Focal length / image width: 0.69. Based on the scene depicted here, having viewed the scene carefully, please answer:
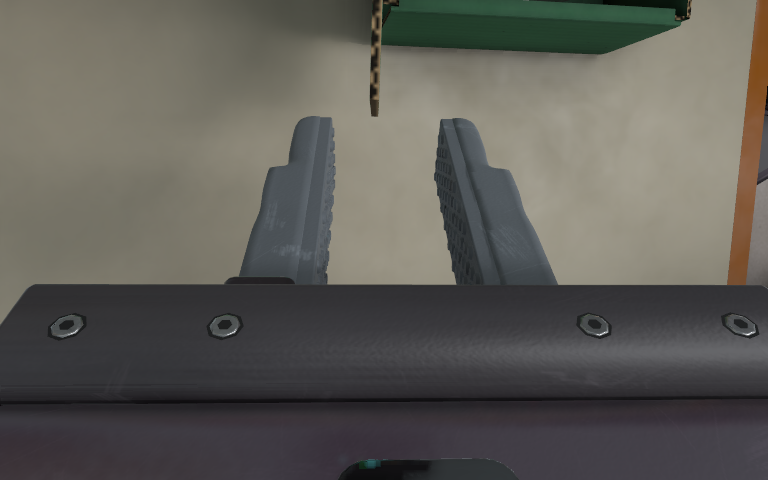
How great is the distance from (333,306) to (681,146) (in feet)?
1.35

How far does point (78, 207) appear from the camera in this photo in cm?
35.4

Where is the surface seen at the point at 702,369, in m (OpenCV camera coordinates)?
(0.041, 0.017, 0.068)

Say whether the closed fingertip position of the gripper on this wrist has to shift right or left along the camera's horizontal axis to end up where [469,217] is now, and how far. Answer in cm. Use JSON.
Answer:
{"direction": "right", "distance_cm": 1.8}

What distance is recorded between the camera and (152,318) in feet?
0.24

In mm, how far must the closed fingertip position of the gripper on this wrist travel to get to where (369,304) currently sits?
93

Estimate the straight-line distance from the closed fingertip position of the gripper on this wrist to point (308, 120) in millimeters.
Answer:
25

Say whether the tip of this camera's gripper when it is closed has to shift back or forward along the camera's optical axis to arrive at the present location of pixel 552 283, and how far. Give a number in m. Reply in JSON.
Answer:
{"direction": "back", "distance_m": 0.062}

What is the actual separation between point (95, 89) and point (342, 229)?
7.26 inches

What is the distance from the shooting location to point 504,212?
11.7cm

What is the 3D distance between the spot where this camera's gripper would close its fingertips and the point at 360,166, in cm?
21.5

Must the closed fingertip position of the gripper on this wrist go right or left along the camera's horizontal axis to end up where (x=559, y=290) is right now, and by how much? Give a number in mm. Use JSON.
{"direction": "right", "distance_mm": 26}

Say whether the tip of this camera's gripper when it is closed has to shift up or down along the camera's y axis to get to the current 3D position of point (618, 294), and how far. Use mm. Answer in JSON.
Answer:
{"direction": "down", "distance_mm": 36}

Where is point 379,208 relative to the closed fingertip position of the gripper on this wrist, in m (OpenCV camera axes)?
(-0.004, 0.006, 0.219)

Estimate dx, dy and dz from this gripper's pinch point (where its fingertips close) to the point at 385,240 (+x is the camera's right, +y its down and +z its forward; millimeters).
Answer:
(1, 28, 223)

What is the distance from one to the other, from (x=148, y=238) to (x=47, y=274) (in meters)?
0.07

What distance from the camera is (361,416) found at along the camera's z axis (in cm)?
6.1

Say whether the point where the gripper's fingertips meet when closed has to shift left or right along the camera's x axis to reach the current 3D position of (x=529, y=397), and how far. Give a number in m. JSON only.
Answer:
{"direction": "right", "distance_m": 0.018}

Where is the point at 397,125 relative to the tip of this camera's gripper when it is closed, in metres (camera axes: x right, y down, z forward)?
(0.009, -0.052, 0.213)

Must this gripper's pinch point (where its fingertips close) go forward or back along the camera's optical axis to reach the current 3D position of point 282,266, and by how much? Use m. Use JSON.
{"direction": "back", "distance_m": 0.061}
